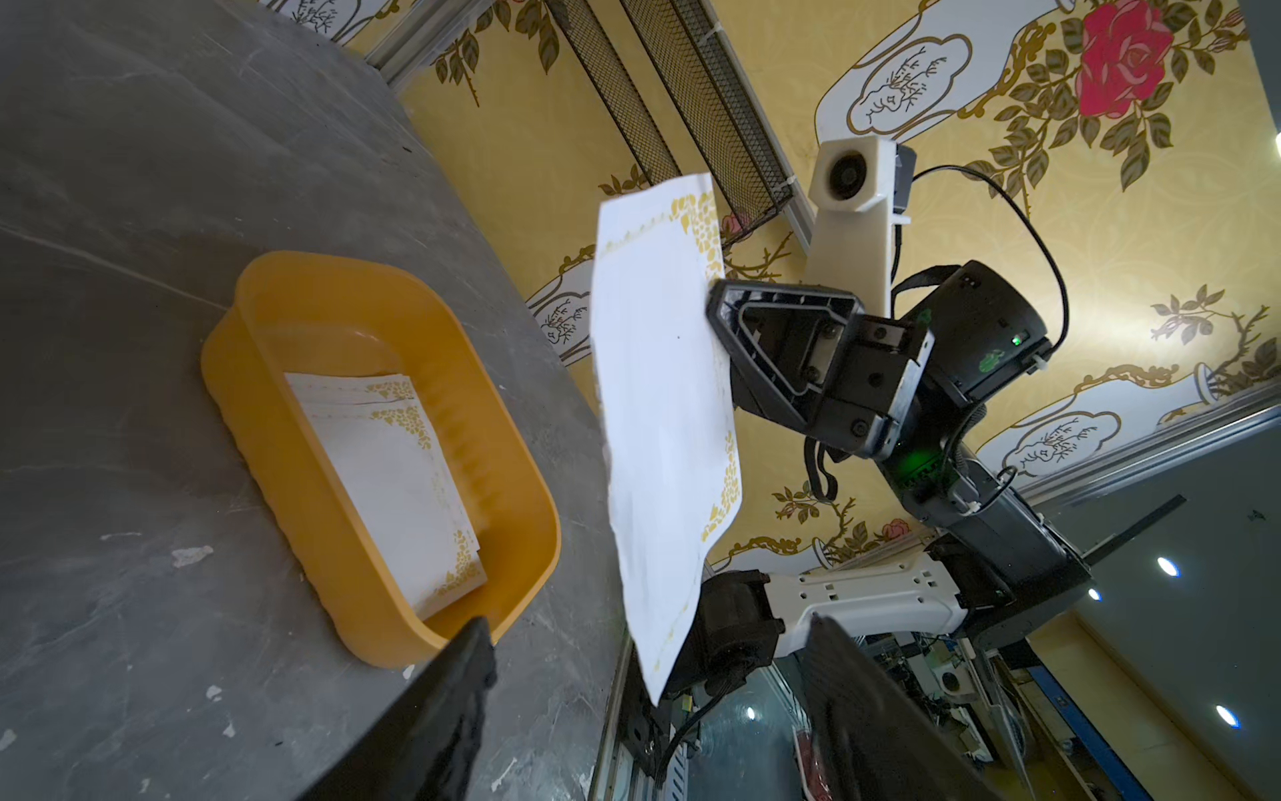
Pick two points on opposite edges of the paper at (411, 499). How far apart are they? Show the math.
Actual size ≈ 16.5 cm
Endpoints: (347, 378), (462, 595)
Size in pixels = √((462 - 347)² + (595 - 378)²) = 246 px
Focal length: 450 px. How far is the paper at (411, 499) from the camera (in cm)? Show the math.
Distance from the camera = focal length × actual size / size in pixels = 450 × 16.5 / 246 = 30.2 cm
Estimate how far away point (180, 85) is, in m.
0.32
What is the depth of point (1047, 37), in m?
0.56
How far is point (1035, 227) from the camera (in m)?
0.61
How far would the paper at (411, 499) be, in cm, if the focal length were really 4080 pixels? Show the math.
Distance from the camera = focal length × actual size / size in pixels = 4080 × 16.5 / 246 = 273.7 cm
